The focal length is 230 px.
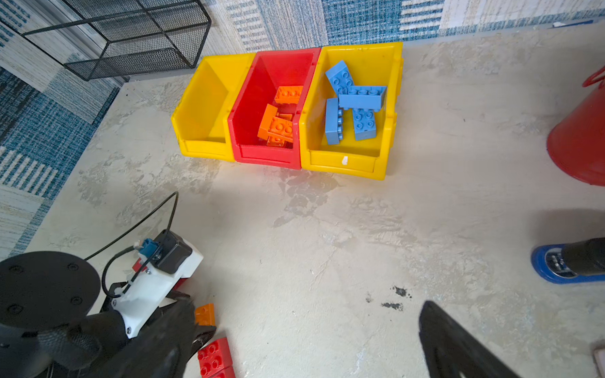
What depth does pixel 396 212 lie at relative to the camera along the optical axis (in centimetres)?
30.9

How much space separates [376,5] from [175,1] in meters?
0.404

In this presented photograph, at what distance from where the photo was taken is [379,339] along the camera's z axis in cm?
26.1

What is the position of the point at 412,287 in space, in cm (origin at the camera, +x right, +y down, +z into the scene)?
(13.1, 11.0, 27.1)

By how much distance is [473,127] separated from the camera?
12.74 inches

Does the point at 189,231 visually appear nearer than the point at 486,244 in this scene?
No

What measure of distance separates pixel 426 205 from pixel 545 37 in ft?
1.054

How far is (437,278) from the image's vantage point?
26.7 cm

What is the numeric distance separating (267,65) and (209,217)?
0.269m

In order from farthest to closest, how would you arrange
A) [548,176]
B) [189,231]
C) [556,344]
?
[189,231], [548,176], [556,344]

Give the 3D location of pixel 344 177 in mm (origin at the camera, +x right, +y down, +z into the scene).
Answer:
(64, -16, 350)

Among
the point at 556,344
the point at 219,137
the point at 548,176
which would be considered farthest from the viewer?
the point at 219,137

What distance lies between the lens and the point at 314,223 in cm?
33.7

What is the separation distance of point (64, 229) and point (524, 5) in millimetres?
939

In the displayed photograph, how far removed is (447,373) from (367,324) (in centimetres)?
21.2

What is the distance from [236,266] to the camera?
1.133ft

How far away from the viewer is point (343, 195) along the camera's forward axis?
0.340 m

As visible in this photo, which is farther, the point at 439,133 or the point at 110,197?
the point at 110,197

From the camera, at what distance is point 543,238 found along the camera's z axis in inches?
9.93

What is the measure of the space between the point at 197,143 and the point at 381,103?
313 mm

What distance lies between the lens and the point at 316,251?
32.0 centimetres

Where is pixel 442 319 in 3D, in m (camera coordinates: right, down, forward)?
(0.050, 0.043, 0.081)

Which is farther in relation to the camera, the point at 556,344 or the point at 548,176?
the point at 548,176
